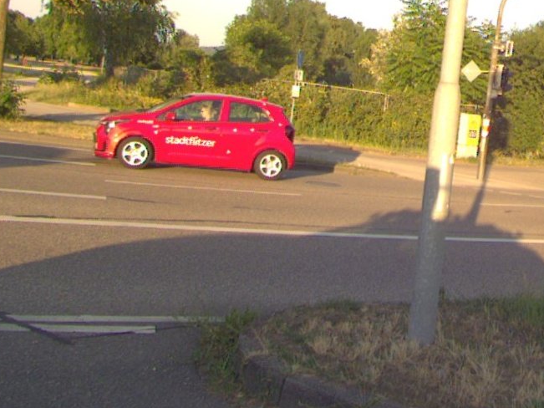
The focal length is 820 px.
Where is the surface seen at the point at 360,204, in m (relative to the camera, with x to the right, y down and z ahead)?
(1.47, 0.02, 13.77)

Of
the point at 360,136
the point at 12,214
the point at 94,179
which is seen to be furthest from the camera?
the point at 360,136

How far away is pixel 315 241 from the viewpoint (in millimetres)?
9466

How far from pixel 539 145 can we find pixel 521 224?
66.6ft

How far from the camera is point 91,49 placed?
53040 mm

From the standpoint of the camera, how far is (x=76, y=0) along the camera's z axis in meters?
21.7

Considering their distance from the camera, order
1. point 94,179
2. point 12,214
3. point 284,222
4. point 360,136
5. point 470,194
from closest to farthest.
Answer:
point 12,214, point 284,222, point 94,179, point 470,194, point 360,136

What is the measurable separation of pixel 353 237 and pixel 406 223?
1.99 meters

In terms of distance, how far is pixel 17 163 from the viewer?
14.7 m

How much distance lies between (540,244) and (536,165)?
18.9m

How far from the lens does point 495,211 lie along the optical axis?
47.6 ft

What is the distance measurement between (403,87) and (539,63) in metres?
5.48

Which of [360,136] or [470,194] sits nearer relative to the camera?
[470,194]

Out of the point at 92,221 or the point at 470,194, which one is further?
the point at 470,194

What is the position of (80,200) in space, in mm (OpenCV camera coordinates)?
(-2263, -78, 11098)

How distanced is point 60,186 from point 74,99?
19.9 meters

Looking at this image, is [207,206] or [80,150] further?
[80,150]

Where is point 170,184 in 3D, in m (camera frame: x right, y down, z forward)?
(-1.54, -0.33, 14.03)

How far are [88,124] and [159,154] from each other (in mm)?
9640

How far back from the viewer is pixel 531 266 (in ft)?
29.6

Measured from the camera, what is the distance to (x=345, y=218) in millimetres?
11816

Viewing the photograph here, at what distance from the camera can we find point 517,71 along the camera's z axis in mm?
30727

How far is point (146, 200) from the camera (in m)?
11.7
